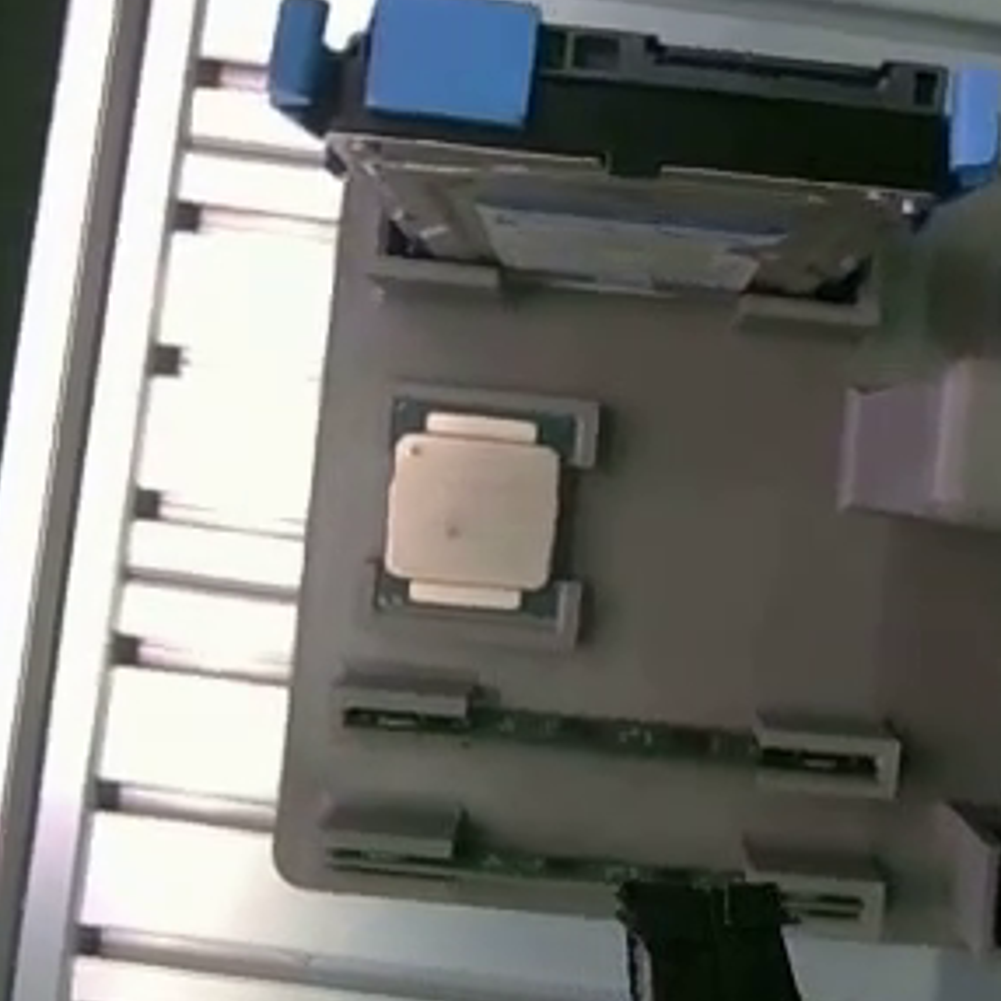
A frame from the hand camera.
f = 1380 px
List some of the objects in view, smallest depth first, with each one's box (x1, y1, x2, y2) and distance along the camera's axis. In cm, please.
green circuit board: [329, 833, 864, 924]; 35.8 cm
green circuit board: [340, 704, 875, 780]; 36.0 cm

